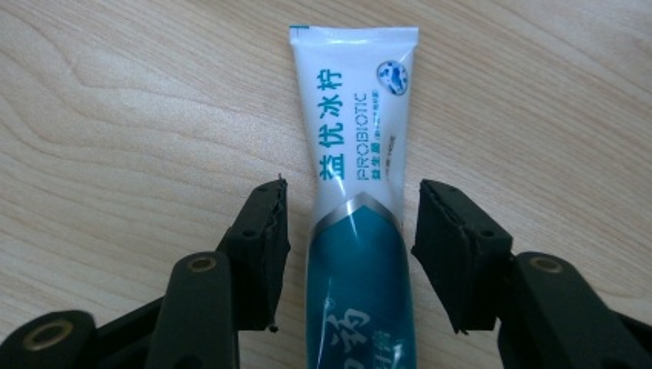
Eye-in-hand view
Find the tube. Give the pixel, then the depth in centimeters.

column 354, row 200, 8.9 cm

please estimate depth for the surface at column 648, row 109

~13.1 cm.

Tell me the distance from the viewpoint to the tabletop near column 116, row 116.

~12.3 cm.

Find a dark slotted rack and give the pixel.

Dark slotted rack not visible.

